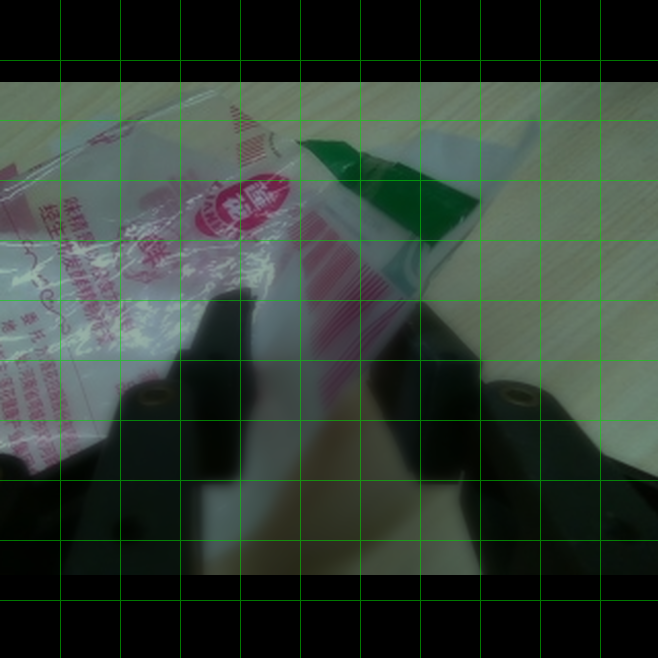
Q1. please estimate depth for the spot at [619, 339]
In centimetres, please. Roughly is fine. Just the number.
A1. 13

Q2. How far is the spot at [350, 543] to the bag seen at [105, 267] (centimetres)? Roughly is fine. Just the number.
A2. 9

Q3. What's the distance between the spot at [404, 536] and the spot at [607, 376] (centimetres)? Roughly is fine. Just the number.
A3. 7

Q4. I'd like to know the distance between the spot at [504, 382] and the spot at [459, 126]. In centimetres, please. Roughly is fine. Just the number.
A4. 12

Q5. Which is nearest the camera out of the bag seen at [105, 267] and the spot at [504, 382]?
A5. spot at [504, 382]

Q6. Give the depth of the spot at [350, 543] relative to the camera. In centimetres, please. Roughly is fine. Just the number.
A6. 11

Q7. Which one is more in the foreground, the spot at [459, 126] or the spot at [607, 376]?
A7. spot at [607, 376]

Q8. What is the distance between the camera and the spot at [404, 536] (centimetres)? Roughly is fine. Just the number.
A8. 11

